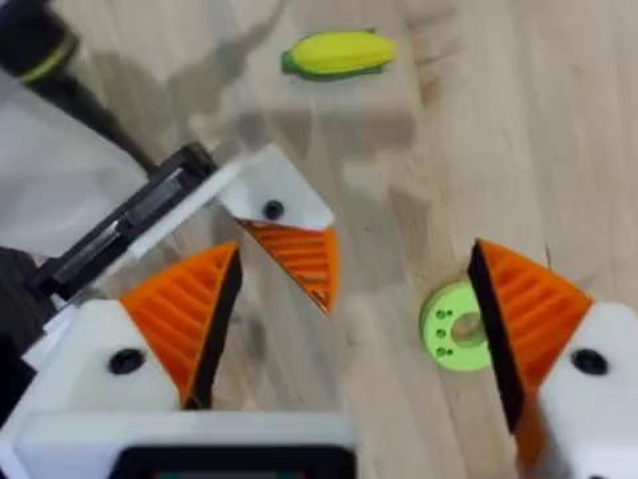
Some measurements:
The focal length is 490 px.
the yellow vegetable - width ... 34 mm
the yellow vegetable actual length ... 90 mm
